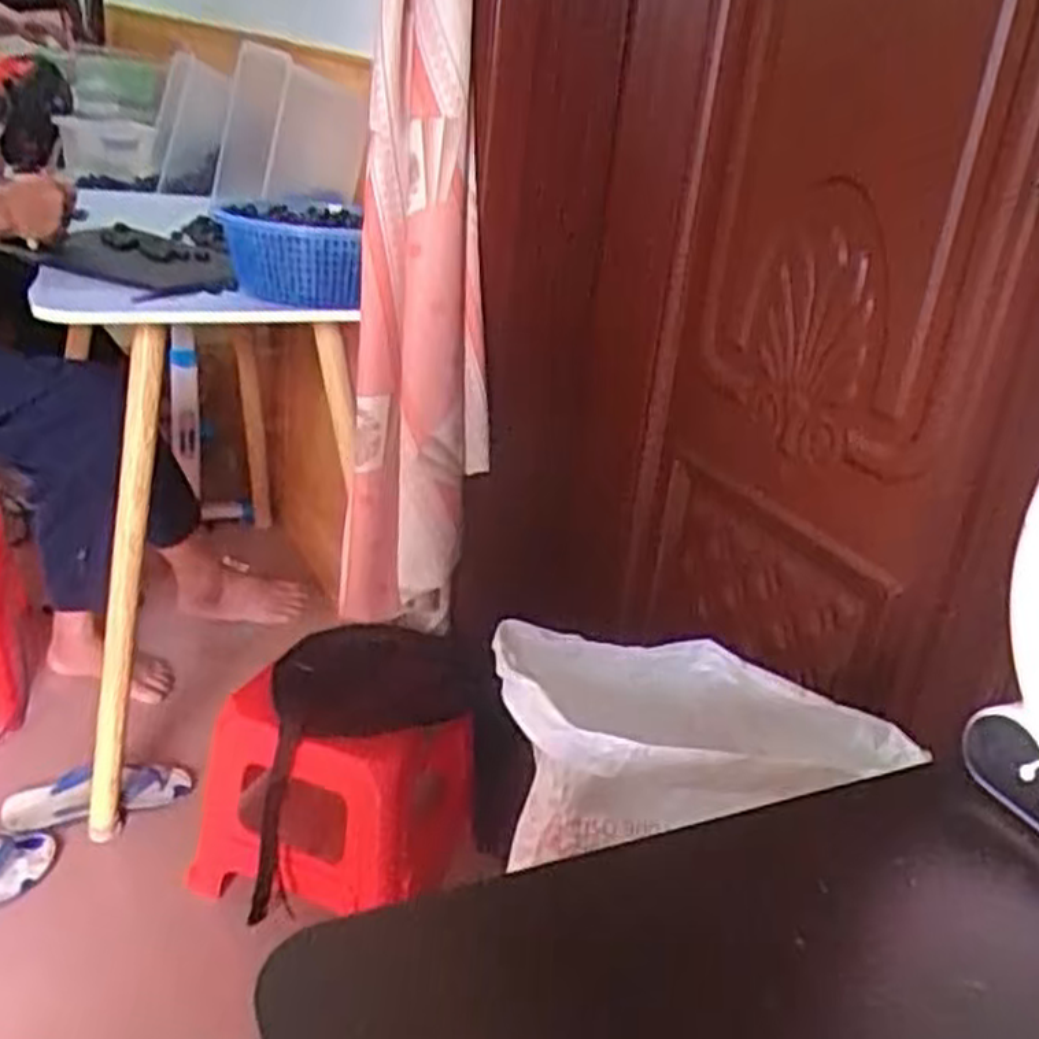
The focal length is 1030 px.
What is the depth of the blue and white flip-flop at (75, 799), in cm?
146.9
